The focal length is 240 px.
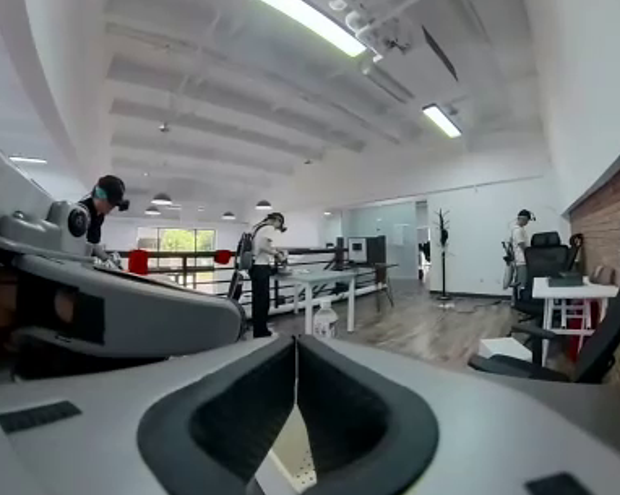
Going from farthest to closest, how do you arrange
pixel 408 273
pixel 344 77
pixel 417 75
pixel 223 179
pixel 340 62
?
1. pixel 223 179
2. pixel 408 273
3. pixel 344 77
4. pixel 340 62
5. pixel 417 75

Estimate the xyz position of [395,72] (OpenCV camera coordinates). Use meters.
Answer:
(0.879, -1.723, 2.021)

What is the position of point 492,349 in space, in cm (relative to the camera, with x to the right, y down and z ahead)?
(142.9, 83.5, 165.8)

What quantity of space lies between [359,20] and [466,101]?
2611mm

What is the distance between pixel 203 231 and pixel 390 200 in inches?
181.67

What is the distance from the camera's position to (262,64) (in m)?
2.63

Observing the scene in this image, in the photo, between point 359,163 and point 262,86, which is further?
point 359,163

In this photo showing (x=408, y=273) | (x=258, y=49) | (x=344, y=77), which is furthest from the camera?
(x=408, y=273)

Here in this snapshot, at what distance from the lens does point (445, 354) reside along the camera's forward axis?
224.8cm

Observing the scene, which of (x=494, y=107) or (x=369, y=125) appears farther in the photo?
(x=369, y=125)

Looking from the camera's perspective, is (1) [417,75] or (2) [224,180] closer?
(1) [417,75]

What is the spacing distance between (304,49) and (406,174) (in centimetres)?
356.9

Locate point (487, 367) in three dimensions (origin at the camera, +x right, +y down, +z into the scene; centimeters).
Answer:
(65.0, 45.6, 76.9)

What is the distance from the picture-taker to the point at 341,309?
4252 millimetres

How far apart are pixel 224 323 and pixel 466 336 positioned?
3.27 m

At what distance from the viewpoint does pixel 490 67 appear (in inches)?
85.59

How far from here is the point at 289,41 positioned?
228.1 cm

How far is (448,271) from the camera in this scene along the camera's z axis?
14.964 ft

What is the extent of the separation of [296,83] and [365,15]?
77.94 inches

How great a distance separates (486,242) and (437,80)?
3.18 meters

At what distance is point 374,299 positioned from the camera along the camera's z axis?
4.85 meters

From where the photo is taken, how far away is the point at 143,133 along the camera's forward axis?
4.31 m

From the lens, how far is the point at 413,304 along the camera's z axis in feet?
14.11
